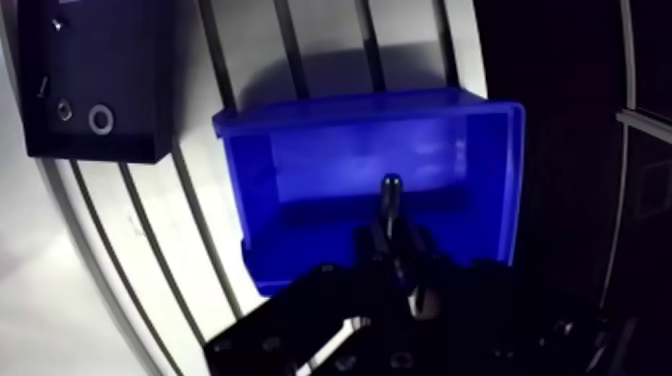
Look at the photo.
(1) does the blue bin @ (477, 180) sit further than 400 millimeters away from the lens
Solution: no
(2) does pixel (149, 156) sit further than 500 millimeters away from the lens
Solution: no
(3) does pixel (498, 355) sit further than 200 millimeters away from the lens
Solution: no
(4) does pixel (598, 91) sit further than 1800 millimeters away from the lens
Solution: no
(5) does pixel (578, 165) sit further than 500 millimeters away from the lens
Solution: yes
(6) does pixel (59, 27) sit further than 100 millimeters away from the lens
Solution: yes
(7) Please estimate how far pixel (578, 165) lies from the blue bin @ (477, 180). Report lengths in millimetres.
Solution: 1300 millimeters
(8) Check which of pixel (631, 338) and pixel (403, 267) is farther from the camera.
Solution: pixel (631, 338)
